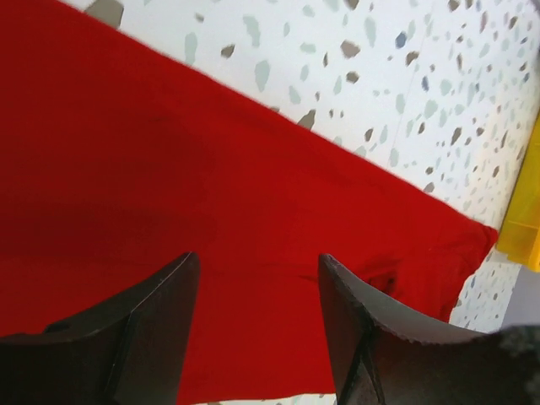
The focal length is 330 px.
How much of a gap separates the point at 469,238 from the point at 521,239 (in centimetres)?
13.3

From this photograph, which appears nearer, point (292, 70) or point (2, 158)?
point (2, 158)

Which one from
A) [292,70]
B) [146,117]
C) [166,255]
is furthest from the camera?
[292,70]

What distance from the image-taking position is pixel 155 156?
0.184 metres

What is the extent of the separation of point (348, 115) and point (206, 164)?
13.0cm

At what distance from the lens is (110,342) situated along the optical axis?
66 mm

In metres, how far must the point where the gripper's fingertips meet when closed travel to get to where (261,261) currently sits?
0.096

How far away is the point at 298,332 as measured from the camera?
282mm

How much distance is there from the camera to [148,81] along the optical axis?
0.173 m

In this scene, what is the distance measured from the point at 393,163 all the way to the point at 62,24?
10.80 inches

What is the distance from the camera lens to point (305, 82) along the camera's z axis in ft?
0.770

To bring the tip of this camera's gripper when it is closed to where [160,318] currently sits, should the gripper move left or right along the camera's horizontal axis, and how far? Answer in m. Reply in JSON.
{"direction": "left", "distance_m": 0.025}

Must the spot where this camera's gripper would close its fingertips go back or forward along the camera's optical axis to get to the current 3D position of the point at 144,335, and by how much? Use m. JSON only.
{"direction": "back", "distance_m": 0.064}

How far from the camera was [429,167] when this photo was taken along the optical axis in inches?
14.09

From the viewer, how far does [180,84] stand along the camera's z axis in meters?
0.183

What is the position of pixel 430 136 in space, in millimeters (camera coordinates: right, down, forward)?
(164, -73, 345)

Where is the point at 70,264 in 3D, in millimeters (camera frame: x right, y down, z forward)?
(-107, 31, 169)

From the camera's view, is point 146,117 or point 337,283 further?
point 146,117

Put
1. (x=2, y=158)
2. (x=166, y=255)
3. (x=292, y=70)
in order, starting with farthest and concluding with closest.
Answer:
(x=292, y=70) → (x=166, y=255) → (x=2, y=158)

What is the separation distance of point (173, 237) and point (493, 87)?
0.422 metres

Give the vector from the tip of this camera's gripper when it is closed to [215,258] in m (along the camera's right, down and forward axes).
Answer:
(-0.032, 0.011, 0.071)

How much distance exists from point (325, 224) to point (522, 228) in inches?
15.69

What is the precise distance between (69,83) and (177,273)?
110 mm

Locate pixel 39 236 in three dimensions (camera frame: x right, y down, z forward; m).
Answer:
(-0.116, 0.015, 0.159)

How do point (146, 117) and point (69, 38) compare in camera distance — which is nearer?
point (69, 38)

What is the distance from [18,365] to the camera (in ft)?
0.150

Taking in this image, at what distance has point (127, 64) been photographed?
0.543ft
